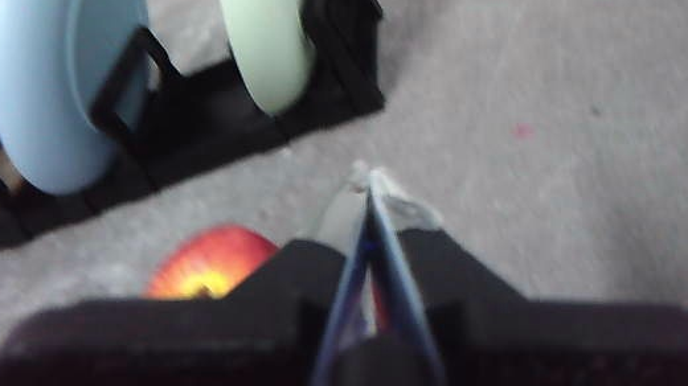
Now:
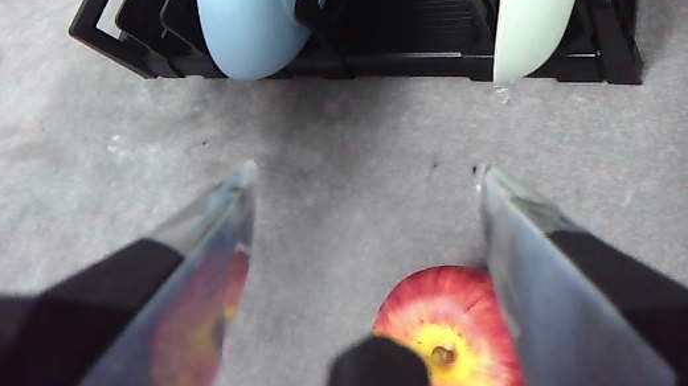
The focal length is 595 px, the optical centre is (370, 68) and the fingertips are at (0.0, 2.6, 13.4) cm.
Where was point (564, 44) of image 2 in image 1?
[315, 85]
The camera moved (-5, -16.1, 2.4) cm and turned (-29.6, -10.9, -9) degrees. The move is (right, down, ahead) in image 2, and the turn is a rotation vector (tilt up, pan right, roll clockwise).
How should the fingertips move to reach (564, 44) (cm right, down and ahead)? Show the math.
Same point in image 1: (315, 85)
Lens distortion: small
With the camera's turn undone = (315, 85) rotated by (29.6, 10.9, 9) degrees = (456, -248)
Disparity in y = -248 - 44 = -292 px
Pixels from centre = -248 - 68 = -316 px
Depth = (focal length * move down - pixels from centre * move ahead) / disparity = (595 * (-16.1) - (-316) * 2.4) / (-292) = (-9579.5 - (-758.4)) / (-292) = -8821.1 / (-292) = 30.2 cm
Right of the camera = (x - centre x) * depth / focal length = (564 - 370) * 30.2 / 595 = 9.8 cm
Down from the camera = (y - centre y) * depth / focal length = (44 - 68) * 30.2 / 595 = -1.2 cm
Offset = (right, down, depth) - fingertips = (9.8, -1.2, 30.2) - (0.0, 2.6, 13.4) = (9.8, -3.8, 16.8) cm
Between the fingers? no
